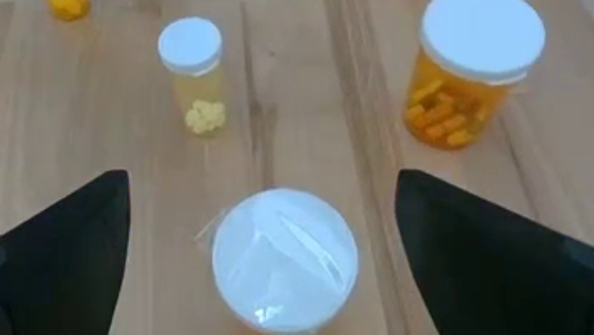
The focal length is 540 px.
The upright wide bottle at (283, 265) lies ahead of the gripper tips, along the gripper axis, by 0.041 meters.
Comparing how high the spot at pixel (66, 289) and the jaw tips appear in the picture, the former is lower.
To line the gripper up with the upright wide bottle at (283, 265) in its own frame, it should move 0.010 meters right and 0.047 meters down.
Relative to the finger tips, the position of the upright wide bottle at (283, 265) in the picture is lower.
